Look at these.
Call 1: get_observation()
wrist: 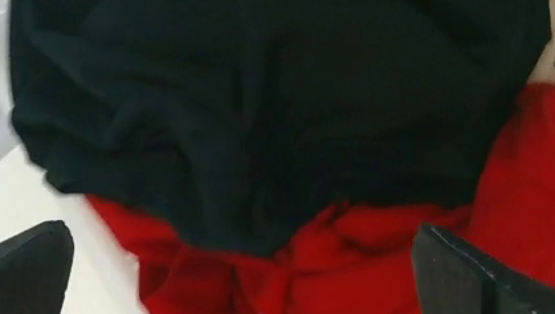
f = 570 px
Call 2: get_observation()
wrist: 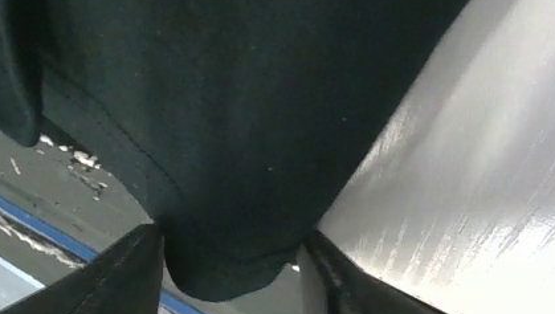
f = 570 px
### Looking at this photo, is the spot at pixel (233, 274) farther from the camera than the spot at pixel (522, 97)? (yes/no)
yes

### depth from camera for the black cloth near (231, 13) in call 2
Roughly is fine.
105mm

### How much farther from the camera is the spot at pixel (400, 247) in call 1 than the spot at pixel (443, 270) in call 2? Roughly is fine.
106mm

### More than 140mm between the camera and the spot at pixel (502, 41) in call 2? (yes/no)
no

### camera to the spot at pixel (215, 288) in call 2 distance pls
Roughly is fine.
154mm

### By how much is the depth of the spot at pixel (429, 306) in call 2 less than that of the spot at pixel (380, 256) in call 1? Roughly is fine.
96mm

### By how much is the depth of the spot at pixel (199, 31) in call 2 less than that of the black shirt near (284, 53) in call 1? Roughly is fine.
110mm

